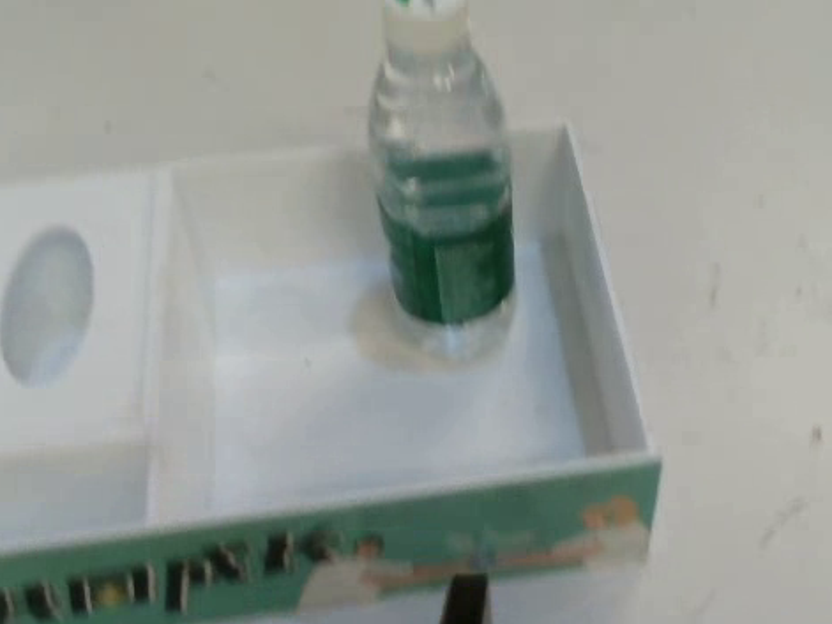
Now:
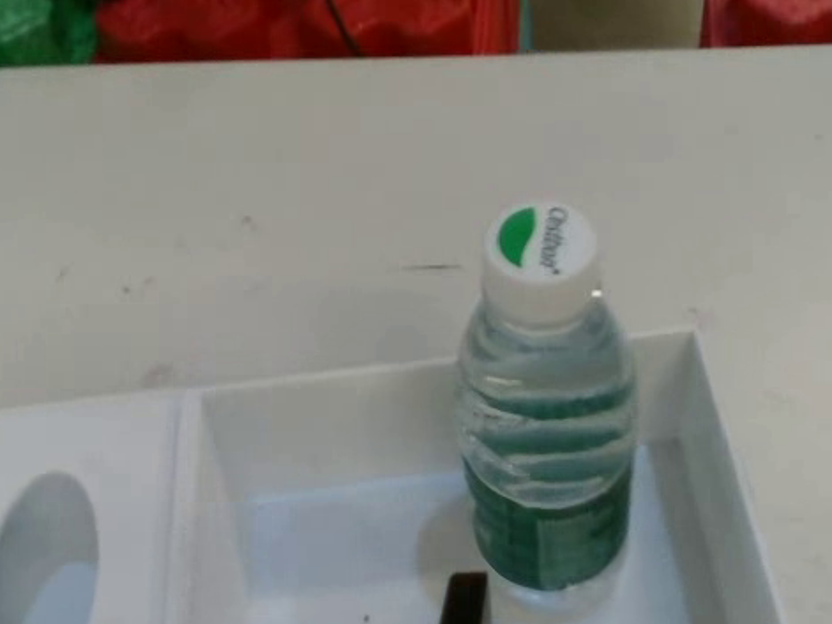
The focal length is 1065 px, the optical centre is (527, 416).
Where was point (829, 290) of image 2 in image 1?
[693, 131]
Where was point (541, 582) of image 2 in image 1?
[443, 316]
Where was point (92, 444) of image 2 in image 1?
[85, 206]
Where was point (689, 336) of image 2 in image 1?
[562, 130]
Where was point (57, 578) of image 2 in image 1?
[54, 337]
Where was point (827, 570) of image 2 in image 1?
[676, 328]
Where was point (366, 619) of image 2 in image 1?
[307, 363]
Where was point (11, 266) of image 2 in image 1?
[8, 113]
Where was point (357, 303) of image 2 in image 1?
[302, 140]
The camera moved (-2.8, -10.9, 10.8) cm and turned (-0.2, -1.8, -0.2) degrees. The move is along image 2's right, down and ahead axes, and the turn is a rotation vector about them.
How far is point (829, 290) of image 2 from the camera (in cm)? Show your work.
Match in image 1: (693, 131)
Lens distortion: small
With the camera's turn undone = (693, 131) rotated by (0.2, 1.8, 0.2) degrees = (729, 126)
Shift in y = 126 - 290 = -164 px
Pixels from centre = 126 - 416 = -290 px
Depth = (focal length * move down - pixels from centre * move ahead) / shift = (1065 * (-10.9) - (-290) * 10.8) / (-164) = (-11608.5 - (-3132)) / (-164) = -8476.5 / (-164) = 51.7 cm
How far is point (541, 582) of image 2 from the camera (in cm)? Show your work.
Match in image 1: (443, 316)
Lens distortion: small
With the camera's turn undone = (443, 316) rotated by (0.2, 1.8, 0.2) degrees = (477, 312)
Shift in y = 312 - 582 = -270 px
Pixels from centre = 312 - 416 = -104 px
Depth = (focal length * move down - pixels from centre * move ahead) / shift = (1065 * (-10.9) - (-104) * 10.8) / (-270) = (-11608.5 - (-1123.2)) / (-270) = -10485.3 / (-270) = 38.8 cm
